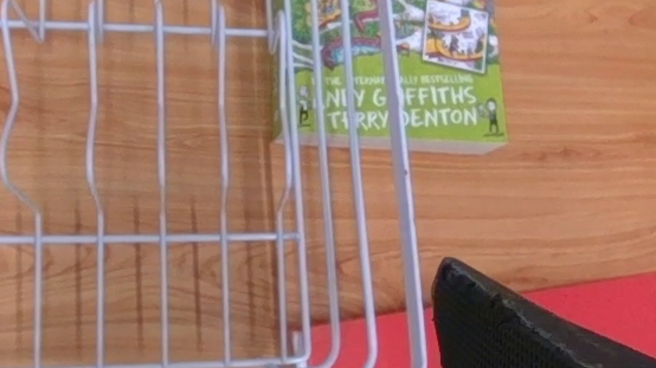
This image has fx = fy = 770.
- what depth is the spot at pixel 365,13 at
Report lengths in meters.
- 0.437 m, roughly.
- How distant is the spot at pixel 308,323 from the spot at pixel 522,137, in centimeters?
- My estimate is 18.3 cm.
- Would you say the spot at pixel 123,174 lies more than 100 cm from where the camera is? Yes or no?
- no
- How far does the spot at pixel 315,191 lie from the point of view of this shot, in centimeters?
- About 43.2 cm from the camera.
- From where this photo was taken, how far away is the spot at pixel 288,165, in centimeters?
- That's 42.1 cm.
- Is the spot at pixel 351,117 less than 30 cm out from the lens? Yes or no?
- no
